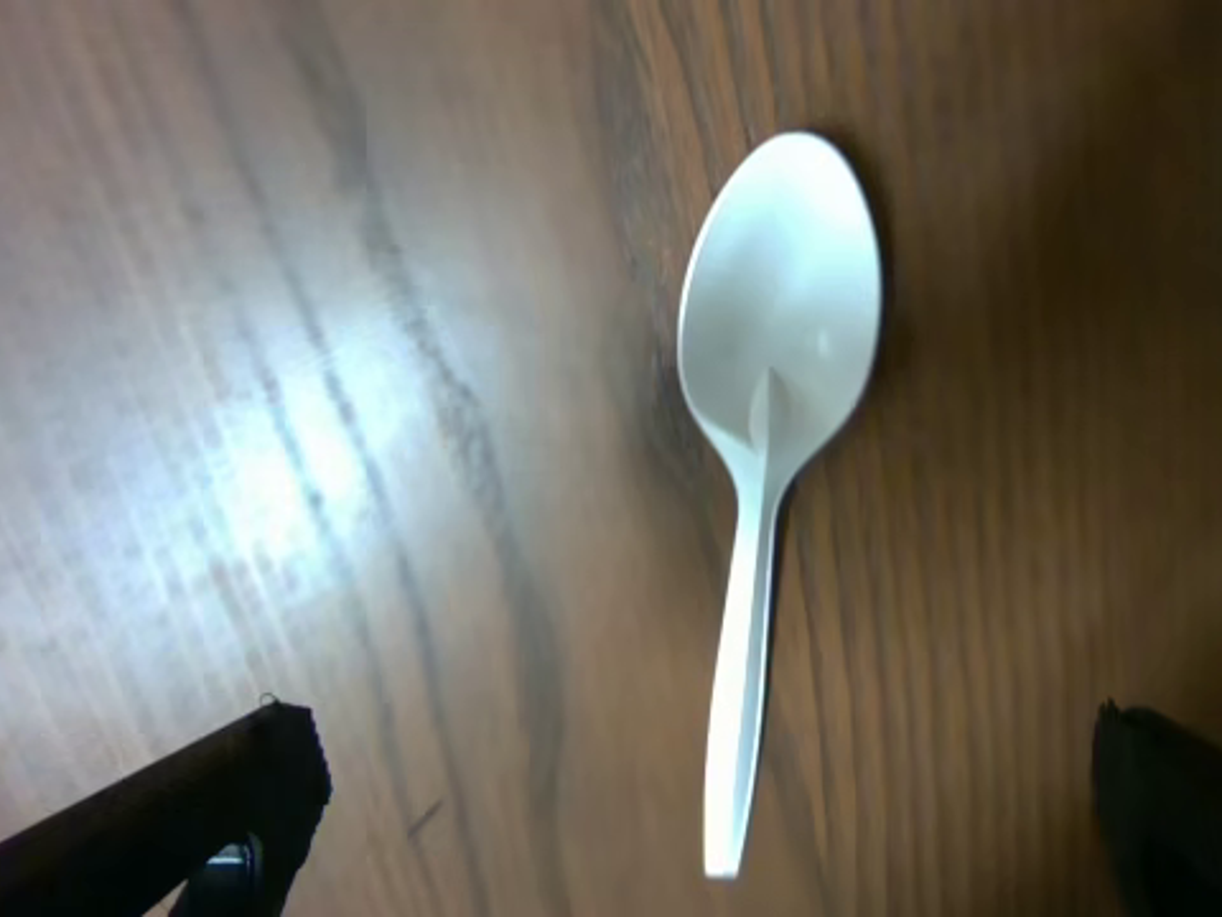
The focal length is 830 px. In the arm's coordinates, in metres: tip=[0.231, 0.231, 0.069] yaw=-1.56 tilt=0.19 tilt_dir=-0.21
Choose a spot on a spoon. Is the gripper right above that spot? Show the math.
Spoon: pixel (780, 296)
Spot straight below the gripper: (678, 516)
Offset right in the picture: about 0.019 m
Offset up in the picture: about 0.047 m
Picture right, in the arm's axes = (cos(yaw), sin(yaw)) = (cos(-1.56), sin(-1.56)) = (0.011, -1.000)
Picture up, in the arm's axes = (-sin(yaw), cos(yaw)) = (1.000, 0.011)
Move = offset right * picture right + offset up * picture up = 0.019 * (0.011, -1.000) + 0.047 * (1.000, 0.011) = (0.047, -0.018) m
Target = tip + move = (0.231, 0.231) + (0.047, -0.018) = (0.278, 0.213) m
Distance to move = sqrt(0.047^2 + (-0.018)^2) = 0.050 m
Lined up (within 0.02 m)? 0.050 >= 0.02, so no
